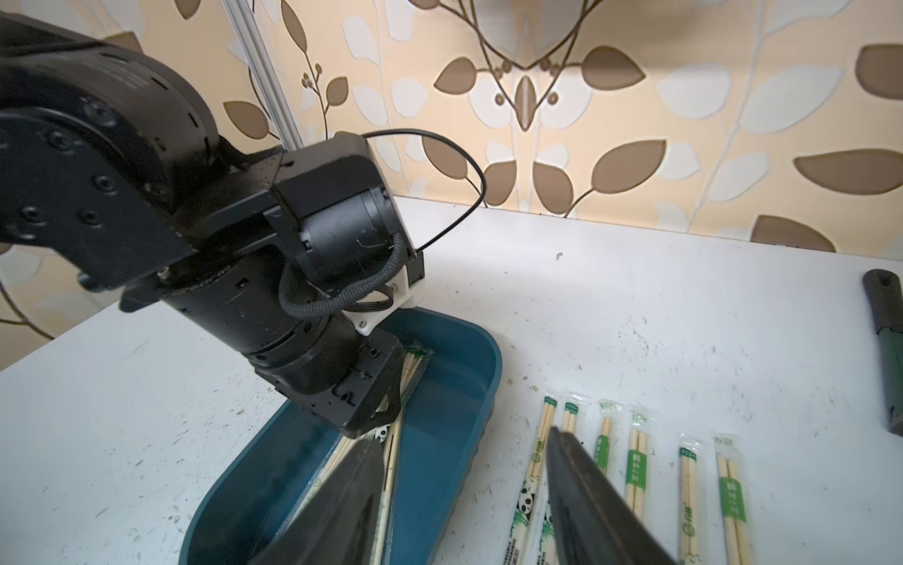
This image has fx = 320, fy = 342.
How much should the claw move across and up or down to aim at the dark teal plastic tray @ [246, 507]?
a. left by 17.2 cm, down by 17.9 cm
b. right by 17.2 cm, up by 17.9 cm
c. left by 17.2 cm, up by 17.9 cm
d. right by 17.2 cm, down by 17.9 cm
a. left by 17.2 cm, down by 17.9 cm

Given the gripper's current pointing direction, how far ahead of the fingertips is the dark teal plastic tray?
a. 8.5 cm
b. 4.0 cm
a. 8.5 cm

